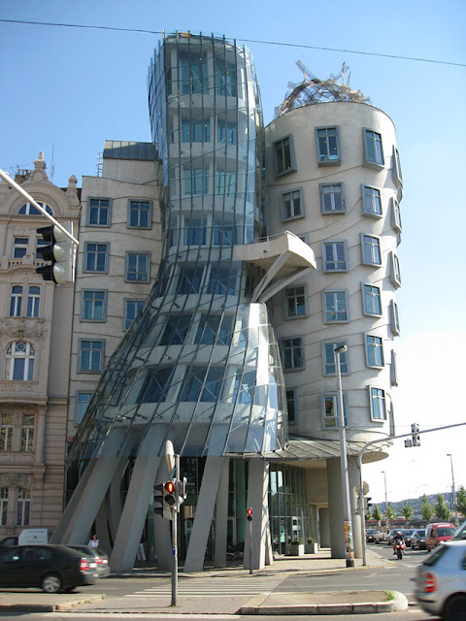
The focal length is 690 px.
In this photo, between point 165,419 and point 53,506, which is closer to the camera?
point 165,419

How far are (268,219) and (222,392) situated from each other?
1674cm

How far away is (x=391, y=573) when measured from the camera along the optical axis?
2591cm

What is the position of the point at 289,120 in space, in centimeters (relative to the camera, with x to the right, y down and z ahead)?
(389, -1300, 4756)

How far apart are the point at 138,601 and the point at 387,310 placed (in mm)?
30465

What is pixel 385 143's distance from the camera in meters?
47.7

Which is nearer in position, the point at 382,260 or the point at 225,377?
the point at 225,377

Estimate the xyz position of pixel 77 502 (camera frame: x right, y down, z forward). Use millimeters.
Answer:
(-8022, 9872, 35750)

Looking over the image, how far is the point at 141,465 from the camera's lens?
110 ft

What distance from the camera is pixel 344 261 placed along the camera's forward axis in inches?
1745

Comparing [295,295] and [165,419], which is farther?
[295,295]

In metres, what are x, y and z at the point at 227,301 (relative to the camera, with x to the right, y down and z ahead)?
(-0.30, -0.52, 38.84)

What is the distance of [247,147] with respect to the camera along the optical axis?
142ft

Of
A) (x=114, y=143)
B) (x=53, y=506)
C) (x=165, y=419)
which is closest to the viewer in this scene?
(x=165, y=419)

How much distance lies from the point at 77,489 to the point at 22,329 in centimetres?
1140

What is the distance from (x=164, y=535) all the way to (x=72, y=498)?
555 centimetres

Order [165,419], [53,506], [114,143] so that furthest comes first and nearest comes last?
[114,143]
[53,506]
[165,419]

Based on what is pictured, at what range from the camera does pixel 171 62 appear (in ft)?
146

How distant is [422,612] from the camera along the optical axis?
1387 centimetres

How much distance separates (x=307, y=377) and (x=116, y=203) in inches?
699

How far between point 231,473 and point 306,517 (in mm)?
9096

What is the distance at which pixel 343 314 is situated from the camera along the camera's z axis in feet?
142

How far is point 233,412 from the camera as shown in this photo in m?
34.3
